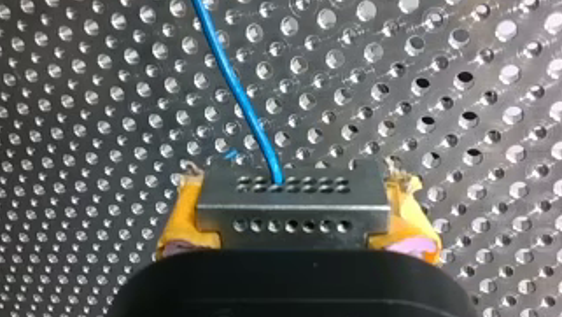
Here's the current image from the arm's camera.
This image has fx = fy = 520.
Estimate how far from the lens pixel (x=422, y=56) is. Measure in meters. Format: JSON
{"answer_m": 0.252}
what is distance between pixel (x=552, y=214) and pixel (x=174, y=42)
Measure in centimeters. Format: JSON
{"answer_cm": 22.0}
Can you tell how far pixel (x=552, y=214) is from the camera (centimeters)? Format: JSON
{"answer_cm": 26.5}
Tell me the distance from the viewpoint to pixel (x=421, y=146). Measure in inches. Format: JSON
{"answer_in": 10.7}
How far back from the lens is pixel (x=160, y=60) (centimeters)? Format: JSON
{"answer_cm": 30.4}
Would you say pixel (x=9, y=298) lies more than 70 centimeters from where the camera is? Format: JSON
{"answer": false}
